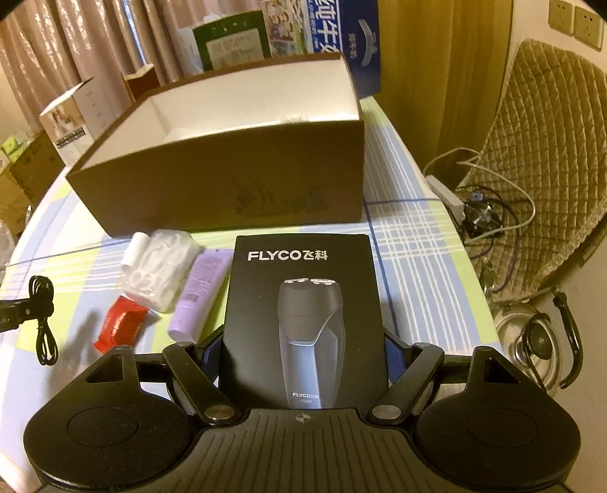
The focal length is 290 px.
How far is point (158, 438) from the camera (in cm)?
4.4
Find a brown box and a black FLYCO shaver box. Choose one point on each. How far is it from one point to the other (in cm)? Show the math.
Brown box: pixel (260, 142), depth ≈ 21.8 cm
Black FLYCO shaver box: pixel (304, 331), depth ≈ 11.6 cm
Offset across the image ≈ 13.2 cm
Depth offset = 21.8 − 11.6 = 10.2 cm
Straight-line distance = √(offset across the image² + depth offset²) = √(13.2² + 10.2²) = 16.7 cm
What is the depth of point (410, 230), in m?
0.280
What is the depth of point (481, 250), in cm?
62.1
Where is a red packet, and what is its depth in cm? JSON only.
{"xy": [123, 324], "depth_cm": 22.7}
